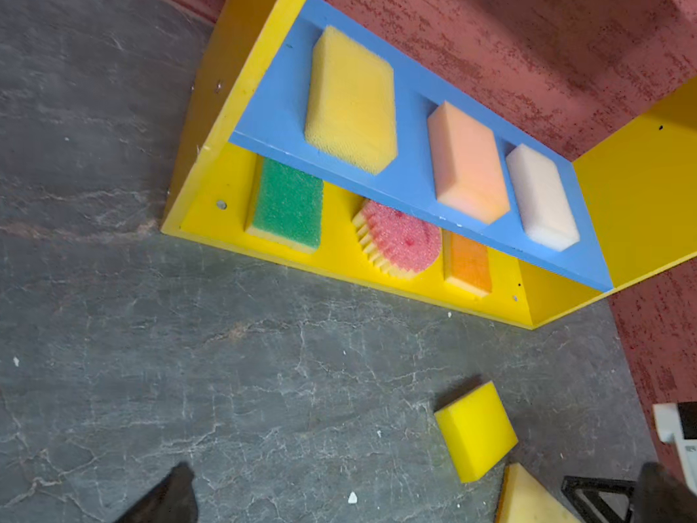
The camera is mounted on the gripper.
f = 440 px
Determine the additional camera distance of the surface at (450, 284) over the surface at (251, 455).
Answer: about 18.9 cm
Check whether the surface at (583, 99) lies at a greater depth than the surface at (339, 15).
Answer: yes
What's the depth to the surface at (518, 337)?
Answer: about 61.7 cm
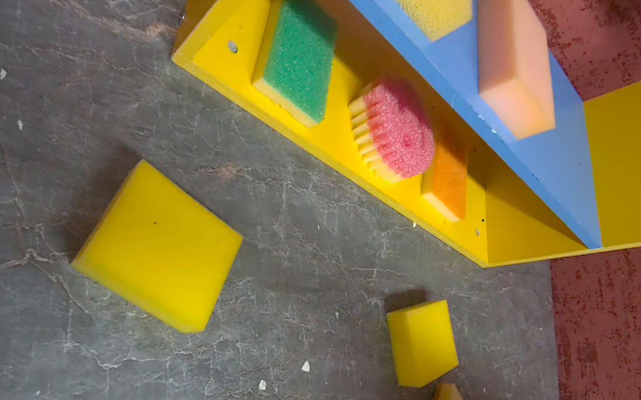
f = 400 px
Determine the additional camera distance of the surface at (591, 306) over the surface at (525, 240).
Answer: about 22.5 cm
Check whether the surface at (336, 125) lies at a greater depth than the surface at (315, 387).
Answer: yes
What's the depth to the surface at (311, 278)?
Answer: about 36.4 cm
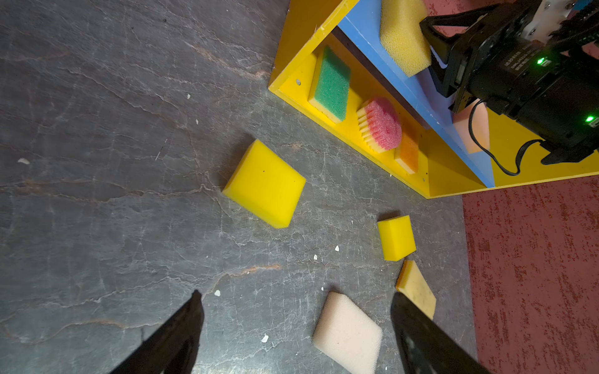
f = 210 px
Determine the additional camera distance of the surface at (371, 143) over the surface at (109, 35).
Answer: about 21.3 cm
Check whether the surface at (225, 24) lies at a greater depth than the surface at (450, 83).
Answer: yes
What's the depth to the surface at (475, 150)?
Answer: about 39.8 cm
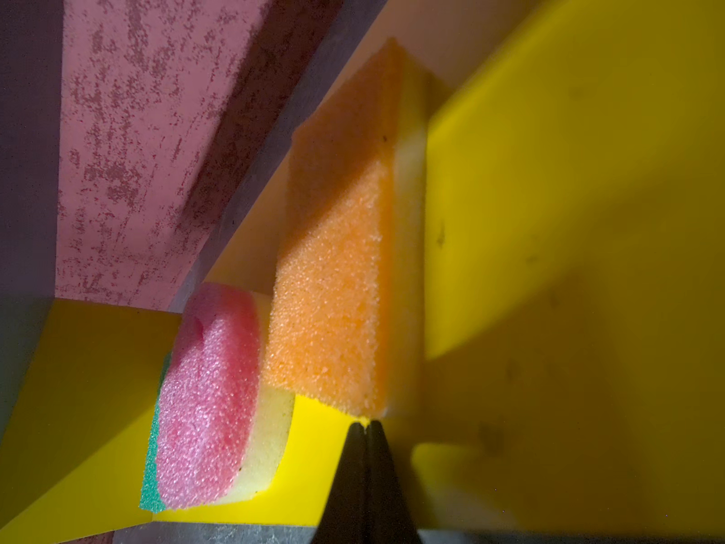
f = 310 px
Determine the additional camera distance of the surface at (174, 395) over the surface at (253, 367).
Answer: about 2.8 cm
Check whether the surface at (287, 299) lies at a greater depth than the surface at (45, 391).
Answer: no
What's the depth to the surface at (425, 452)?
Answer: about 8.5 cm
